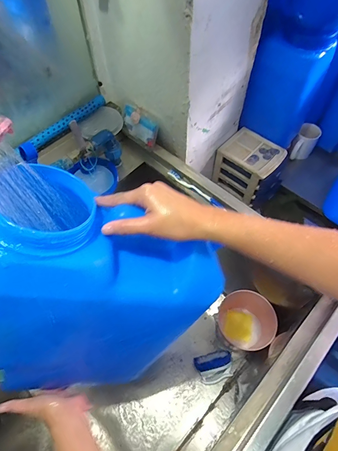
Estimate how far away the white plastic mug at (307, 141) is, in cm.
100.0
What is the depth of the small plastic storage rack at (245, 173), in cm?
90.6
